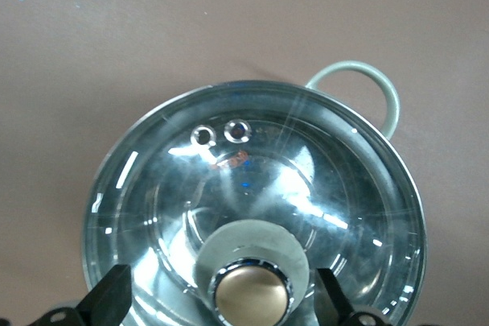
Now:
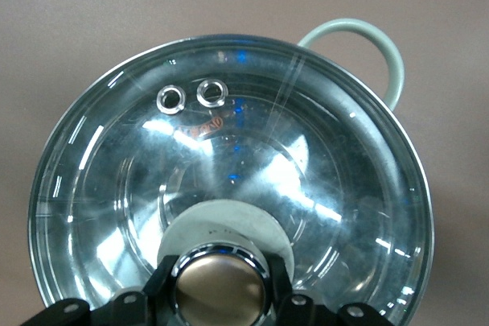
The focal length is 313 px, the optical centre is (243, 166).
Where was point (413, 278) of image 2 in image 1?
[412, 279]
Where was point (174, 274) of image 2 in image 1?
[213, 283]
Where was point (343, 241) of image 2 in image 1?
[349, 250]
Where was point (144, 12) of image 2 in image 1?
[166, 45]
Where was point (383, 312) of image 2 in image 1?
[386, 310]
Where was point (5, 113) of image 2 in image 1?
[44, 137]
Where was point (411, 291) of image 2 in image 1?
[411, 289]
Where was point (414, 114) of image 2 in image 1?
[413, 130]
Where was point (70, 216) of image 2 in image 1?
[115, 232]
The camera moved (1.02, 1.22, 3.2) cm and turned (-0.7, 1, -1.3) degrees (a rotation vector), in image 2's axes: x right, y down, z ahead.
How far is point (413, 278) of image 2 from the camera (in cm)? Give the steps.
Match in image 1: (412, 279)
Lens distortion: small
Without the rotation = (412, 279) rotated by (0.7, -1, 1.3) degrees = (402, 277)
Parallax in x = 402 - 413 = -11 px
Pixels from centre = 402 - 243 = 159 px
Depth = (focal length * move right - pixels from centre * move ahead) / parallax = (313 * 1.02 - 159 * 3.2) / (-11) = (319.26 - 508.8) / (-11) = -189.54 / (-11) = 17.2 cm
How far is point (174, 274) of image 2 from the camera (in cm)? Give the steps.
Match in image 1: (213, 283)
Lens distortion: small
Without the rotation = (213, 283) rotated by (0.7, -1, 1.3) degrees = (205, 278)
Parallax in x = 205 - 174 = 31 px
Pixels from centre = 205 - 243 = -38 px
Depth = (focal length * move right - pixels from centre * move ahead) / parallax = (313 * 1.02 - (-38) * 3.2) / 31 = (319.26 - (-121.6)) / 31 = 440.86 / 31 = 14.2 cm
